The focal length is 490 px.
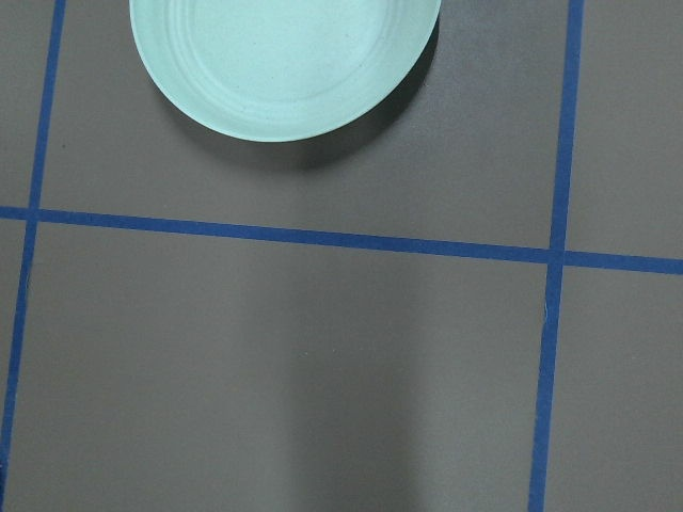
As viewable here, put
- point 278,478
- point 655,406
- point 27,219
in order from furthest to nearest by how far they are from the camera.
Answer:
point 27,219, point 278,478, point 655,406

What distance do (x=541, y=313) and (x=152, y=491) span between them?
1.059 ft

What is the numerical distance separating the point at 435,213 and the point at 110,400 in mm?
292

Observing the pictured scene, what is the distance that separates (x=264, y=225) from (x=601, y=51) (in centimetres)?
27.1

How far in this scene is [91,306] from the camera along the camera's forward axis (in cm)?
39.4

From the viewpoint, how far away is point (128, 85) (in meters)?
0.396

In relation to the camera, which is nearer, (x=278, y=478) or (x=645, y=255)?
(x=645, y=255)

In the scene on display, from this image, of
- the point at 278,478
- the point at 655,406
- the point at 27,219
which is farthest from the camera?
the point at 27,219

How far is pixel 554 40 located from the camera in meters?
0.348

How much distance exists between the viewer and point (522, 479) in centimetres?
34.2

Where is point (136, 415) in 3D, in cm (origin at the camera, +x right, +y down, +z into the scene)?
(-16.1, 12.7, 38.6)

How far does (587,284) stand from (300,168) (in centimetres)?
22.1

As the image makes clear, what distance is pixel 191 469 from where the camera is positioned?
14.86 inches

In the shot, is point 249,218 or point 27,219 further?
point 27,219

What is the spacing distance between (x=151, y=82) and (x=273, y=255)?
17.2 centimetres

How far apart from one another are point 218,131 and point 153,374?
19.4 centimetres

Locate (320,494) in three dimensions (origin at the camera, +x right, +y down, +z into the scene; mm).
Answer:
(-16, 177, 362)

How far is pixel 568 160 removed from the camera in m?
0.344

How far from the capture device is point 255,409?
37.2cm

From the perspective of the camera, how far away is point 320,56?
366 millimetres

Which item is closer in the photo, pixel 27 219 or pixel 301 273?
pixel 301 273

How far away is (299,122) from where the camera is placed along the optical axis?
35.8 cm

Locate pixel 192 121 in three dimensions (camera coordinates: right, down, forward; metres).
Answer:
(-0.117, -0.105, 0.387)
